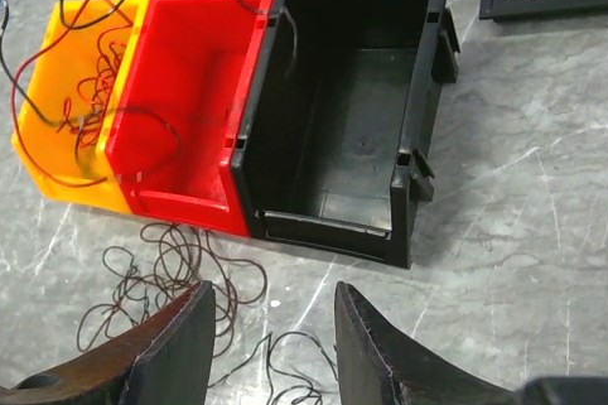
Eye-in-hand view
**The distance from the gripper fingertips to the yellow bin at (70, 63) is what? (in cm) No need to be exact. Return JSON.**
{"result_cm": 42}

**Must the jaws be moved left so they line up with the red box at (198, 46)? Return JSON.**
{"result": true}

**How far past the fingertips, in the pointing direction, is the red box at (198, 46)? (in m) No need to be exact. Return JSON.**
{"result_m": 0.33}

